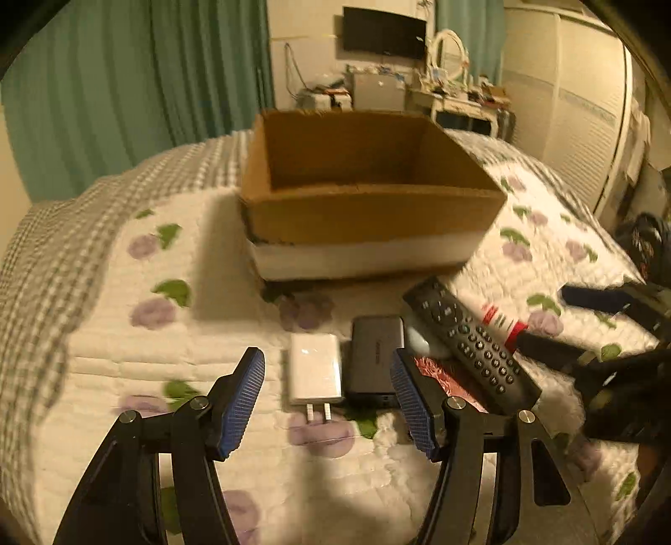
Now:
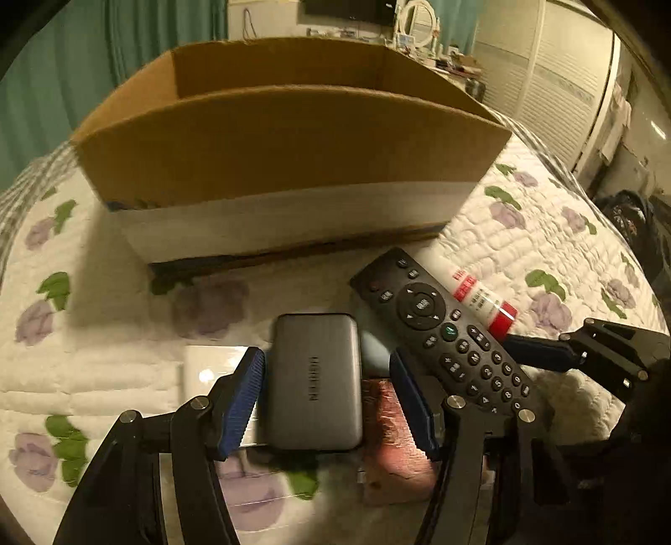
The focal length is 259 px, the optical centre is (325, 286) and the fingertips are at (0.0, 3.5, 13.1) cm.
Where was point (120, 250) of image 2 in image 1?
[230, 269]
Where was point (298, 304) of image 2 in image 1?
[368, 309]
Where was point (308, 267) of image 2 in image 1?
[374, 287]
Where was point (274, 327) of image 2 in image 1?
[352, 325]
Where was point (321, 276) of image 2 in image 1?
[383, 293]
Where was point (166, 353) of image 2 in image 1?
[275, 341]
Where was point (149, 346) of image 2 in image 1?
[262, 336]
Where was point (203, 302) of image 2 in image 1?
[301, 308]
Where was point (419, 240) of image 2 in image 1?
[448, 271]
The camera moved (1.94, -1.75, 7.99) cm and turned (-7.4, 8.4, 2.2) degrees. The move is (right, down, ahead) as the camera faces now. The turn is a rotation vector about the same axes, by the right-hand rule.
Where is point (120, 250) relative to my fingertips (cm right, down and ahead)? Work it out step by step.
In image 1: (230, 269)
Lens distortion: too large to triangulate
Depth ~ 13.9 cm
Right of the camera ~ -14.5 cm
Down from the camera ~ -2.5 cm
Offset = (right, down, depth) - fingertips = (-14.5, -2.5, 13.9) - (0.0, 3.5, 13.1) = (-14.5, -6.0, 0.8) cm
Would the fingertips close on that exact spot? no
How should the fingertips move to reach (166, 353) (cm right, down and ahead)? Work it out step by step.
In image 1: (275, 341)
Lens distortion: too large to triangulate
Depth ~ 12.1 cm
Right of the camera ~ -8.8 cm
Down from the camera ~ 3.7 cm
Offset = (right, down, depth) - fingertips = (-8.8, 3.7, 12.1) - (0.0, 3.5, 13.1) = (-8.8, 0.2, -1.0) cm
Would the fingertips close on that exact spot? no
